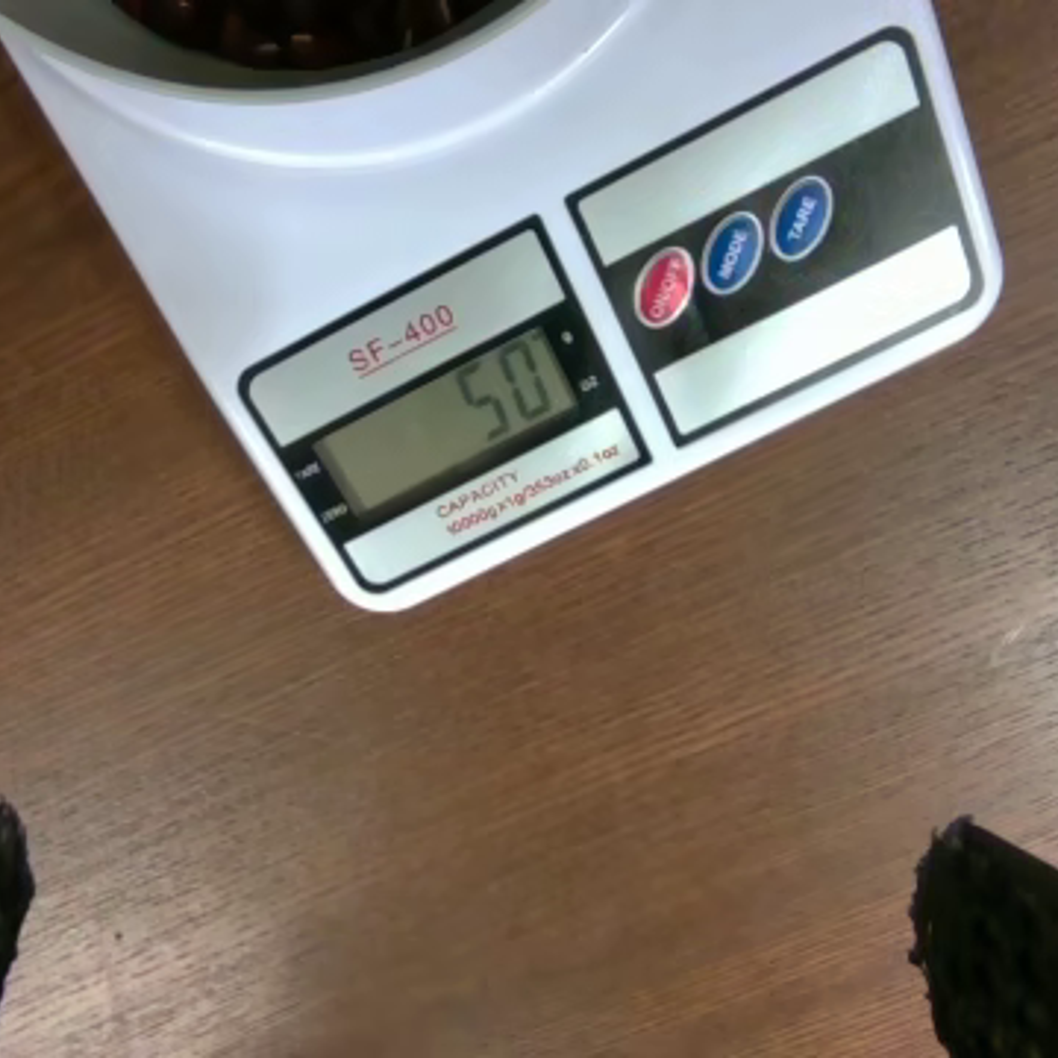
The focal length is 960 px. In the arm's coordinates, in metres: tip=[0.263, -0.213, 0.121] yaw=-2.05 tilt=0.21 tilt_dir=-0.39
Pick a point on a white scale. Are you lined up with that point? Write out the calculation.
White scale: pixel (530, 260)
Going straight down, the gripper lands at: (495, 557)
Gap right in the picture ≈ 0.006 m
Gap up in the picture ≈ 0.062 m
Picture right, in the arm's axes = (cos(yaw), sin(yaw)) = (cos(-2.05), sin(-2.05)) = (-0.461, -0.887)
Picture up, in the arm's axes = (-sin(yaw), cos(yaw)) = (0.887, -0.461)
Move = gap right × picture right + gap up × picture up = 0.006 × (-0.461, -0.887) + 0.062 × (0.887, -0.461) = (0.052, -0.034) m
Goal = tip + move = (0.263, -0.213) + (0.052, -0.034) = (0.315, -0.247) m
Length of the move = √(0.052² + (-0.034)²) = 0.062 m
Lined up (within 0.02 m)? 0.062 ≥ 0.02, so no
